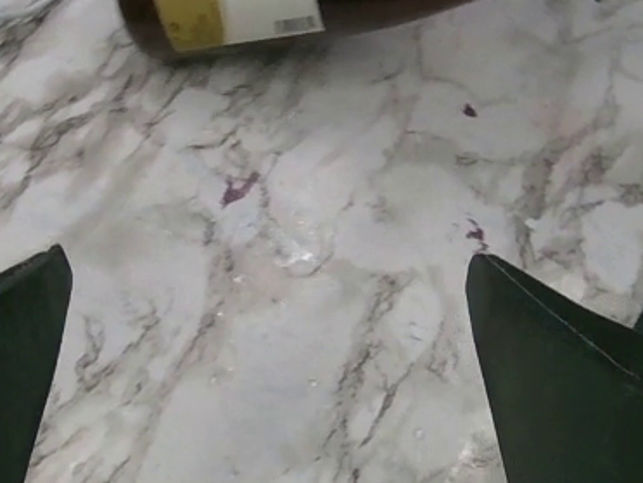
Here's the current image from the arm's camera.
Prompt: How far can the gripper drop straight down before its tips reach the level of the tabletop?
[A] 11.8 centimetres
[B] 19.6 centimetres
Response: [B]

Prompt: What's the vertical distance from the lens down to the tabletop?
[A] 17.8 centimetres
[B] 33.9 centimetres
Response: [B]

